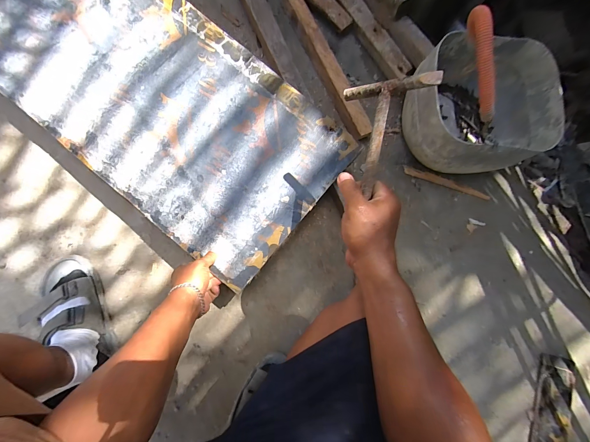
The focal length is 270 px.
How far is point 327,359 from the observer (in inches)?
12.82

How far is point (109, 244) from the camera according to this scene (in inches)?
24.06

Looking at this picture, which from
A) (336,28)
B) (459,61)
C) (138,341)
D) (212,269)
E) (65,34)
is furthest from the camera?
(336,28)

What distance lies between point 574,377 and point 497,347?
20.6 cm

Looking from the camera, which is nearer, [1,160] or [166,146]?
[166,146]

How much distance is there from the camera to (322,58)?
2.221 ft

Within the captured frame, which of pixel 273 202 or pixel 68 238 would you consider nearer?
pixel 273 202

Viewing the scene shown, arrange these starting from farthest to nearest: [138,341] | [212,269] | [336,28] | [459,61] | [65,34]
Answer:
[336,28], [459,61], [65,34], [212,269], [138,341]

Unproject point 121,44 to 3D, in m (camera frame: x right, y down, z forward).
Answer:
(-0.368, -0.373, 0.565)

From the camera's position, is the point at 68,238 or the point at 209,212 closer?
the point at 209,212

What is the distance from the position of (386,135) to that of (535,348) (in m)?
0.689

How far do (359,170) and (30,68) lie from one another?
0.746m

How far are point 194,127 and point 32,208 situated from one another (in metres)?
0.423

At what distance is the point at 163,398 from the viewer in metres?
0.306

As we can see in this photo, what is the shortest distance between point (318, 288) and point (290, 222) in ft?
0.677

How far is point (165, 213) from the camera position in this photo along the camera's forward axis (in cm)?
52.4

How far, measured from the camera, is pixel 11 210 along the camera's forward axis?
0.597 meters

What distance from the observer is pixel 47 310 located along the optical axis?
53.3 centimetres

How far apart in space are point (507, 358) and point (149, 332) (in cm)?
83.4

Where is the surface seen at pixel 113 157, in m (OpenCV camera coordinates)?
(-0.364, -0.127, 0.536)

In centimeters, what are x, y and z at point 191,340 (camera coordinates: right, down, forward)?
(-23.3, 27.0, 60.4)

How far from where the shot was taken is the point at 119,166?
535 millimetres

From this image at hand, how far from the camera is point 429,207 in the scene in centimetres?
70.5
